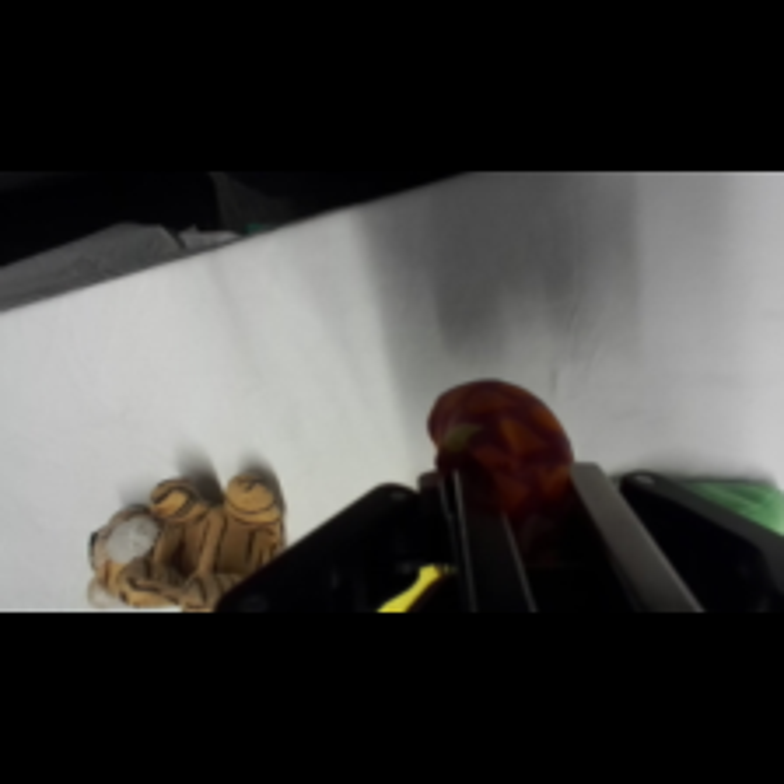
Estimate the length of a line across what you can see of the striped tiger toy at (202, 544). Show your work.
Physical size: about 12.0 cm
Edges: (92, 544), (281, 544)
Size in pixels = 281 - 92 = 189 px
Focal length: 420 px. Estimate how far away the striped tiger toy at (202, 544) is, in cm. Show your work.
Distance from the camera = focal length * physical size / size in pixels = 420 * 12.0 / 189 = 26.7 cm
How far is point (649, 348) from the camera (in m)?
0.23
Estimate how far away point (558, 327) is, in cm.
23.0
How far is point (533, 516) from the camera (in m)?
0.11
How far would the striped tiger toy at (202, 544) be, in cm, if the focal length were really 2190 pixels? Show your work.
Distance from the camera = focal length * physical size / size in pixels = 2190 * 12.0 / 189 = 139.0 cm
